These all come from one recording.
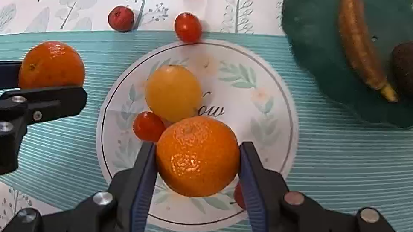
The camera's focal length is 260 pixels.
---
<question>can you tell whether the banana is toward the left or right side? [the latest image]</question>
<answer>Right.</answer>
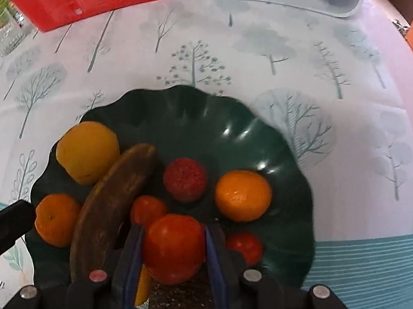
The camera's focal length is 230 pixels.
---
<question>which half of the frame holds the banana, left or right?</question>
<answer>Left.</answer>
